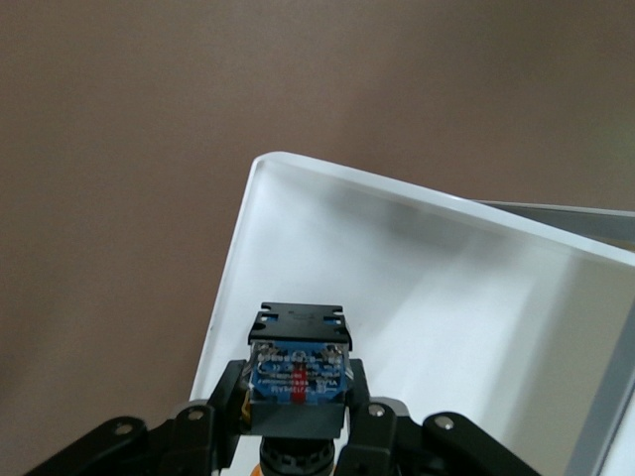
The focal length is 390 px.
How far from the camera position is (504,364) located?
22.7cm

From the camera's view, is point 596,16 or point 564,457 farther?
point 596,16

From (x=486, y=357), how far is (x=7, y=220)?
1.349 ft

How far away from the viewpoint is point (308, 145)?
0.39 metres

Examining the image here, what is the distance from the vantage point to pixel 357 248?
19.5 centimetres

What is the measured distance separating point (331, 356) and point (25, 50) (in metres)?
0.38

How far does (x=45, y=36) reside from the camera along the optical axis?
12.86 inches

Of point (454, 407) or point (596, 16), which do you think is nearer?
point (454, 407)

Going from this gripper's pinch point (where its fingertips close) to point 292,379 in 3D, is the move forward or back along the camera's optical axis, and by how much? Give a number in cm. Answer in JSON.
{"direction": "back", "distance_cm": 3.2}

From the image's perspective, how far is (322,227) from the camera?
18.7 centimetres

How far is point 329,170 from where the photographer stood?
0.17m

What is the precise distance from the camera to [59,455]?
9.7 centimetres

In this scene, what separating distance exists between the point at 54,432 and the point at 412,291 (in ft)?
1.33

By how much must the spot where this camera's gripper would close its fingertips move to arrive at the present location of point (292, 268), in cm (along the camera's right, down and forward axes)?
(-0.3, -4.5, 2.8)

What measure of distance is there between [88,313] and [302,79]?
12.22 inches

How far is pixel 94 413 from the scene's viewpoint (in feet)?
1.29

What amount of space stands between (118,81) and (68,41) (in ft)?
0.16

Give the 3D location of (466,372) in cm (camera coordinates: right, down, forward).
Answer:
(8.7, 7.9, 22.6)

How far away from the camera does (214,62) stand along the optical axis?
35.6 centimetres

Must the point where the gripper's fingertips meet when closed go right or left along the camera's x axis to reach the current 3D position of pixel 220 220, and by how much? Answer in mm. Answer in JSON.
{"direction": "left", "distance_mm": 88}

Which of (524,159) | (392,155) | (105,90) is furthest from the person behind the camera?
(524,159)

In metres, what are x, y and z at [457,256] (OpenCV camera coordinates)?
(0.074, 0.009, 0.206)

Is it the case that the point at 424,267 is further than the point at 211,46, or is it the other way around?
the point at 211,46

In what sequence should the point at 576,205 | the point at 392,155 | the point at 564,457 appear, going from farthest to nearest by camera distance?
the point at 576,205 > the point at 392,155 > the point at 564,457

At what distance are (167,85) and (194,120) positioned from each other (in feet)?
0.13

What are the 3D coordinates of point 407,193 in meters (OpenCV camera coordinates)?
(0.039, -0.021, 0.172)

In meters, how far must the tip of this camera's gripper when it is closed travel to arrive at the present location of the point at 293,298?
0.04
